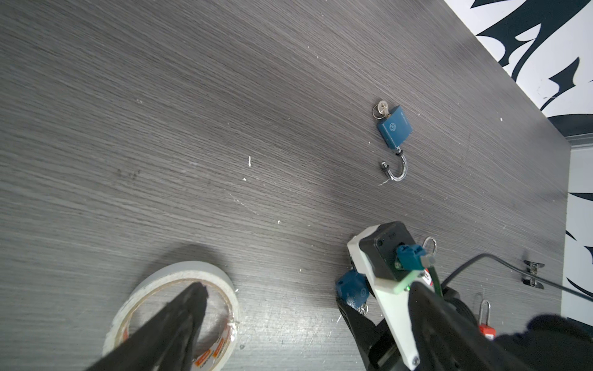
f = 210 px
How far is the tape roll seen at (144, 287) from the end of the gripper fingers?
Approximately 5.4 in.
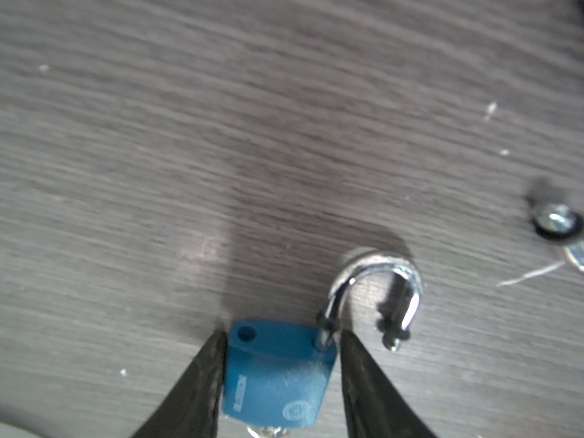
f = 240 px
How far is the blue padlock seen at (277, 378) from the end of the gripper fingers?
Approximately 0.5 in.
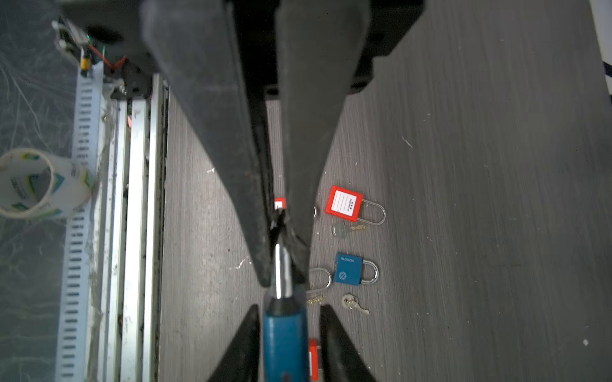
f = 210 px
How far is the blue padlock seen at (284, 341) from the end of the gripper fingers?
Approximately 1.3 in.
